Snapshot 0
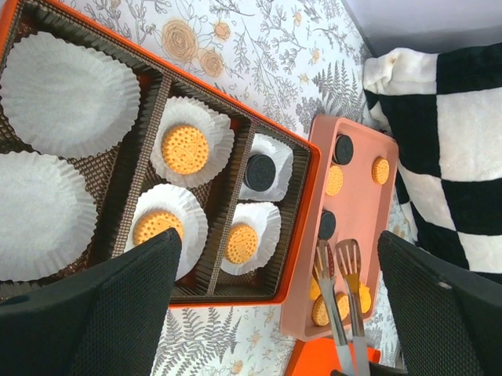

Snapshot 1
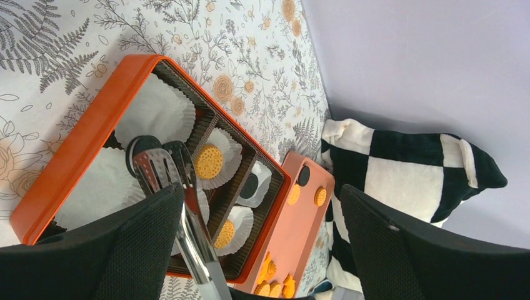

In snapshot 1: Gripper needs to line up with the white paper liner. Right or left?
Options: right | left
left
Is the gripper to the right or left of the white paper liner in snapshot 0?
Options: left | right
right
